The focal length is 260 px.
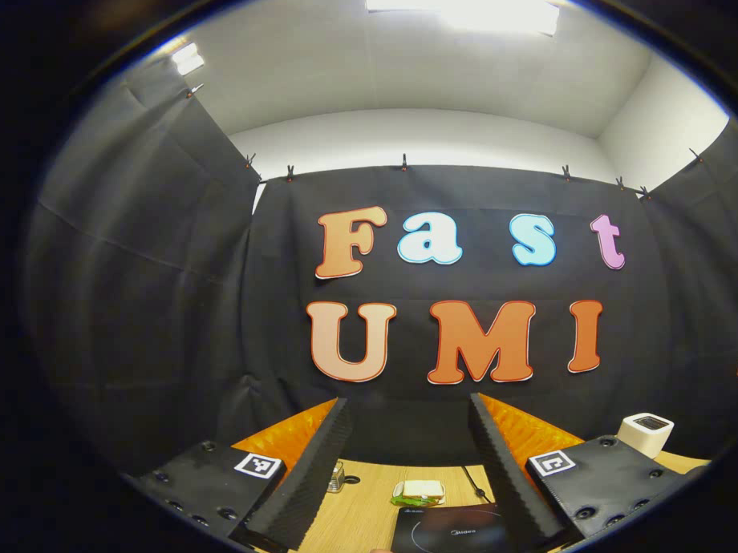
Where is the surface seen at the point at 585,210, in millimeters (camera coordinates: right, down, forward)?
(870, -323, 739)

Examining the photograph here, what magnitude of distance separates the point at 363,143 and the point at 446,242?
4.826 feet

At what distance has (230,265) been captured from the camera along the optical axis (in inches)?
34.67

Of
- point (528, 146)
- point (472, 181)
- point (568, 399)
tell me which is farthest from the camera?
point (528, 146)

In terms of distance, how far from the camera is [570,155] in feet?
4.818

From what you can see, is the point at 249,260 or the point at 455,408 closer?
the point at 455,408

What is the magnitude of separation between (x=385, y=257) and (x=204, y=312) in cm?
65.8

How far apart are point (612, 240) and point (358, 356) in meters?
1.095

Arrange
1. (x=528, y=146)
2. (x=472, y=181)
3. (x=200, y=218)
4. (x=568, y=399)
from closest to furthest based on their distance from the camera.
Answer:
(x=568, y=399), (x=200, y=218), (x=472, y=181), (x=528, y=146)

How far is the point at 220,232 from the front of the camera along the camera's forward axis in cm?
83.8

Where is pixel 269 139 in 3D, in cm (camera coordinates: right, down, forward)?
(-101.0, -149.5, 203.1)

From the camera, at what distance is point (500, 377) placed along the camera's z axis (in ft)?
2.123

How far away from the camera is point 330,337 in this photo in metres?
0.836

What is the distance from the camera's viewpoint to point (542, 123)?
164.2 centimetres

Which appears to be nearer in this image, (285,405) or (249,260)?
(285,405)

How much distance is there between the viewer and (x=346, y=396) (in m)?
0.761

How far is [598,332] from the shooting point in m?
0.587

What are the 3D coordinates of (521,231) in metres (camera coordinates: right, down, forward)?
(0.541, -0.191, 0.793)

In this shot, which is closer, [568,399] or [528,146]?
[568,399]

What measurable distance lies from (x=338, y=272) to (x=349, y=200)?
0.352 meters

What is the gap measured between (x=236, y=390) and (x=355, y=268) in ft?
2.174

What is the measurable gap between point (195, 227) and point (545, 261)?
1.203 m

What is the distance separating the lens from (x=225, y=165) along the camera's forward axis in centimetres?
84.6
